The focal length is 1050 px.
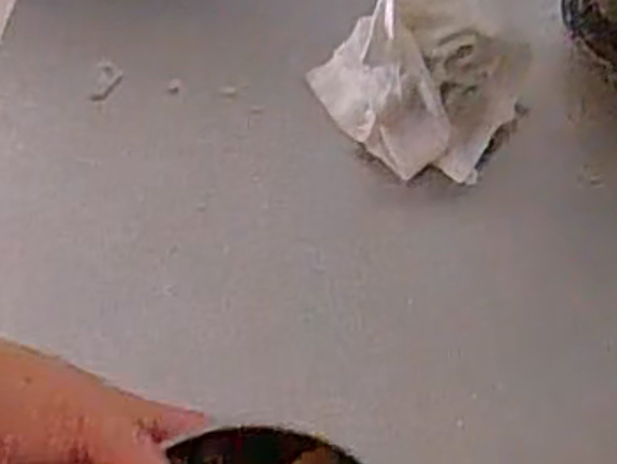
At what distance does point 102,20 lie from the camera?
0.686m

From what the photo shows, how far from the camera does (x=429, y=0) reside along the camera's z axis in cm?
54.8

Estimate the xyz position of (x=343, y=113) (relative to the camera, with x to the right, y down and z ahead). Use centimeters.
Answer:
(2.1, -7.2, 63.4)

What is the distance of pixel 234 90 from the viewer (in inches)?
26.06

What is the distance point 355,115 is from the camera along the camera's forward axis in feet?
2.055

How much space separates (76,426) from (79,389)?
0.013 meters

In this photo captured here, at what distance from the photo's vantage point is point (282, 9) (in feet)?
2.272

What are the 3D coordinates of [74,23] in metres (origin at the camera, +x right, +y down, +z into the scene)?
(-0.150, -0.135, 0.682)

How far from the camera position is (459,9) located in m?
0.555

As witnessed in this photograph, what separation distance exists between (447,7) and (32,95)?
0.887 ft

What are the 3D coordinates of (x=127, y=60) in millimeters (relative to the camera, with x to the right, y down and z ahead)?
(-115, -110, 673)

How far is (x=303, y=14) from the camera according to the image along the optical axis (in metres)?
0.685

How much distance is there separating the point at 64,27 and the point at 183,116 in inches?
4.10

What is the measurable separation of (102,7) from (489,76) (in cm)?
26.0

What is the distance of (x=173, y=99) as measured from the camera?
0.659 meters

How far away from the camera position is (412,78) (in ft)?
1.889
